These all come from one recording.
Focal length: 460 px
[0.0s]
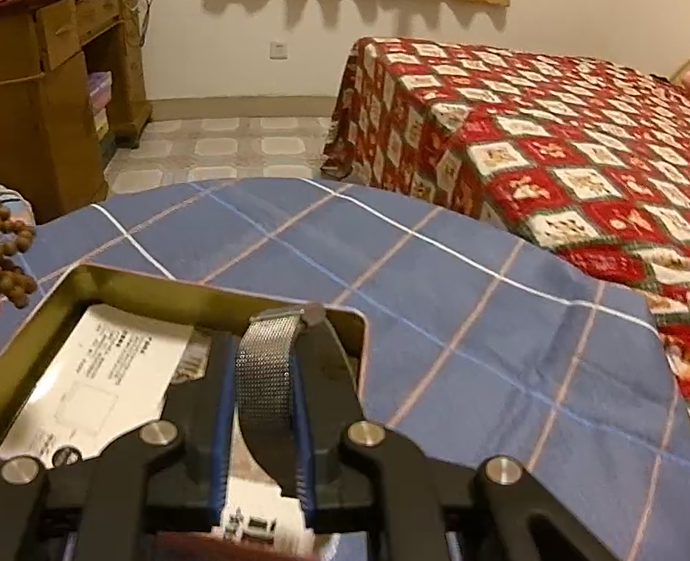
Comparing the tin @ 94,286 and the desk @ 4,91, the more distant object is the desk.
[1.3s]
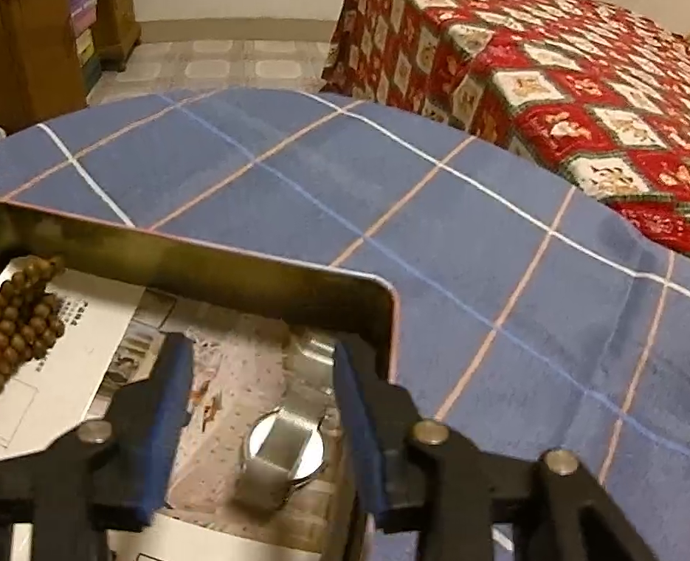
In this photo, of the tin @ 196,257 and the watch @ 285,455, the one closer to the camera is the watch.
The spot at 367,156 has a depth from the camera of 299 millimetres.
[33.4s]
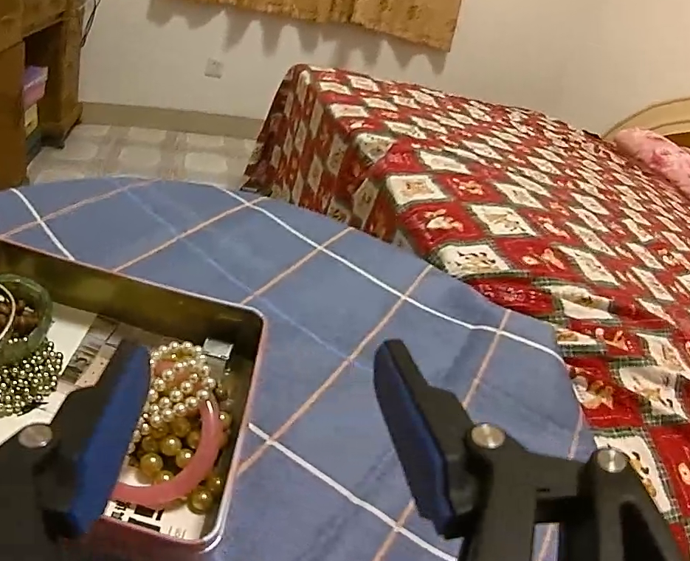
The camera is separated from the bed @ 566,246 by 575 millimetres.
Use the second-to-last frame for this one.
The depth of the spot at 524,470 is 81 millimetres.
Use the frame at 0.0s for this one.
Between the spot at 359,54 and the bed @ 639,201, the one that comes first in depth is the bed @ 639,201.
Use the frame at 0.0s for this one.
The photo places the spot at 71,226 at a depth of 352 millimetres.
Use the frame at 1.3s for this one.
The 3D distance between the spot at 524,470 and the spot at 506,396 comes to 128 millimetres.
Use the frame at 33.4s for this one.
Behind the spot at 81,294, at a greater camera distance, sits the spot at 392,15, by 1698 millimetres.
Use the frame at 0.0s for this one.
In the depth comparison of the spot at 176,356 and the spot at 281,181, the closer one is the spot at 176,356.
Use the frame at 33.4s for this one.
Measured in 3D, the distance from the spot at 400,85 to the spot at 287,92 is 363 millimetres.
